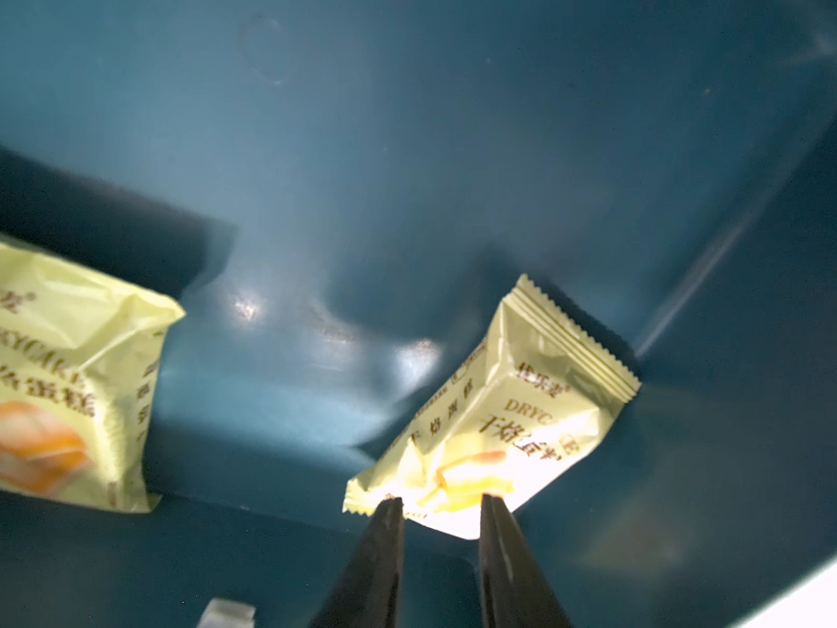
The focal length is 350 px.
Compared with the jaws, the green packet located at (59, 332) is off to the left.
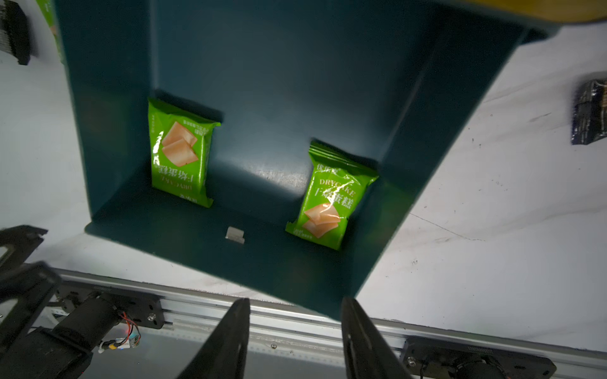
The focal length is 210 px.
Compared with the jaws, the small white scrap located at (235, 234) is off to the left.
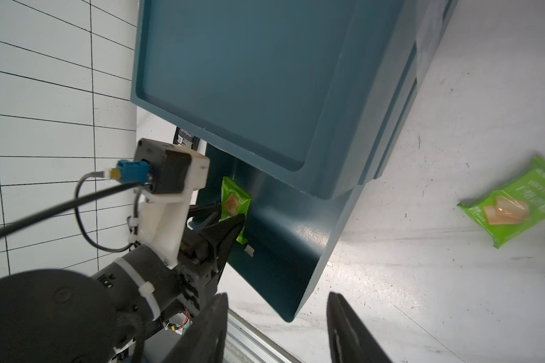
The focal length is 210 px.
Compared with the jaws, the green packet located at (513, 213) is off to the right.
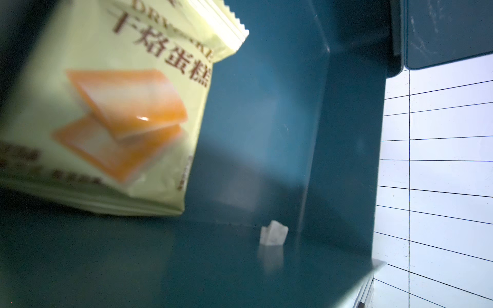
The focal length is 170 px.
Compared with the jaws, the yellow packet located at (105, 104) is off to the left.
